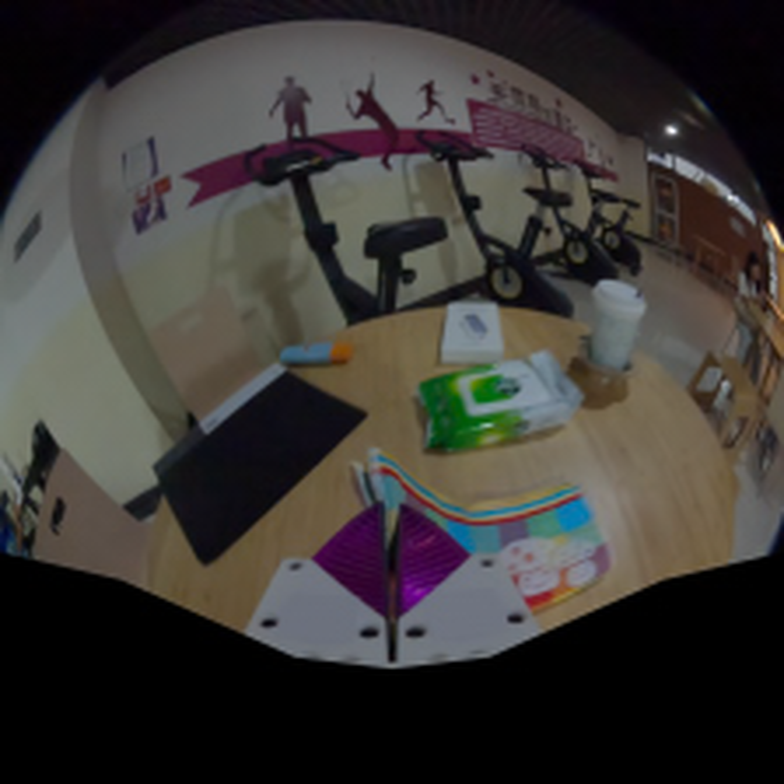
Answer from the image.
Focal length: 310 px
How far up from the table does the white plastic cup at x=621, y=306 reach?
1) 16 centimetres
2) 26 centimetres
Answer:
1)
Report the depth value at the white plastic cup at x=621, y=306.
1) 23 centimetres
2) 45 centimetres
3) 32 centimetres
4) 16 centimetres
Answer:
3)
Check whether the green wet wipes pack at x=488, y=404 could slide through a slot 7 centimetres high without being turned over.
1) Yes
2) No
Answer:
1)
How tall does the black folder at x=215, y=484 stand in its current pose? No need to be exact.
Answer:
2 centimetres
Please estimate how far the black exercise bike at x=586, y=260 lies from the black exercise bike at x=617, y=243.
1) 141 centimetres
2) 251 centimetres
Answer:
1)
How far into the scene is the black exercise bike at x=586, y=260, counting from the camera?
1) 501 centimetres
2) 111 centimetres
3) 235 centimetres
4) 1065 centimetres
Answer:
3)
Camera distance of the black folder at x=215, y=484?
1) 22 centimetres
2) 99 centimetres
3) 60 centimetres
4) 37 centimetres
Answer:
4)
